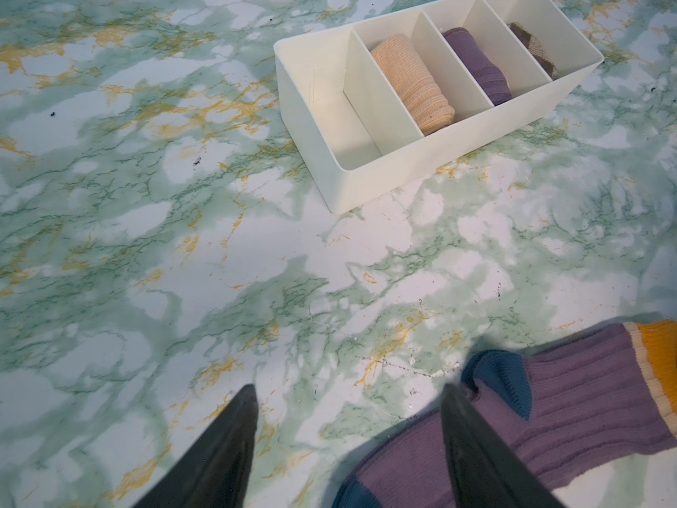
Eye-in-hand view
How far from the camera would you say the surface at x=37, y=185 is, in millimetres? Answer in JSON. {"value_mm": 229}
Guess how far the surface at x=166, y=393 is from the lens. In millimetres, please. Answer in JSON. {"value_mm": 202}
Tell me how far it is between the surface at x=37, y=185 and the surface at x=166, y=393. In millimetres, please. Answer in JSON. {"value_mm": 187}
How much distance separates the camera from the surface at x=489, y=233, in millimetres? Answer in JSON. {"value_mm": 266}
What's the spatial distance between the surface at x=149, y=242 and the surface at x=524, y=371, in millimetres? Answer in JSON. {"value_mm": 305}
Depth to the surface at x=149, y=242, please. In millimetres, please. Answer in JSON. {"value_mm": 228}
From where this photo was taken, how far away is the surface at x=524, y=371, in millimetres? Answer in JSON. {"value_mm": 220}
Say the depth of the surface at x=315, y=414. In millimetres, please. Answer in JSON. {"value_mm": 210}
